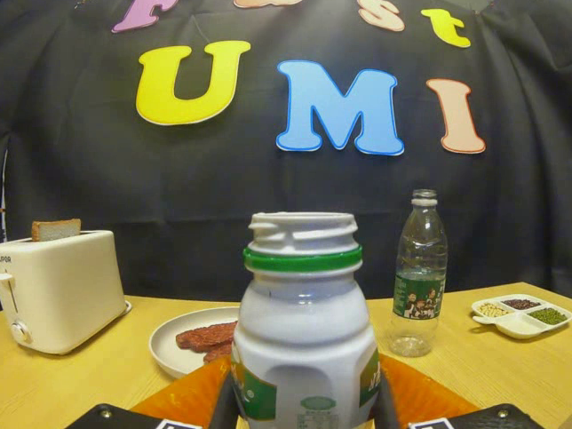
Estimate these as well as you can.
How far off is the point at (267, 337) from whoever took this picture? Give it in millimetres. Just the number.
86

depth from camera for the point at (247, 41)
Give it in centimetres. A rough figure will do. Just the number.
65

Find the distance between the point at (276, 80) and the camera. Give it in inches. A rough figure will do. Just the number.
25

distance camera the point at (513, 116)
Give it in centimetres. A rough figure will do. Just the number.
66

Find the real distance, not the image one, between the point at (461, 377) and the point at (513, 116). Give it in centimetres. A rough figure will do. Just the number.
89

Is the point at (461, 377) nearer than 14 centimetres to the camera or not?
Nope

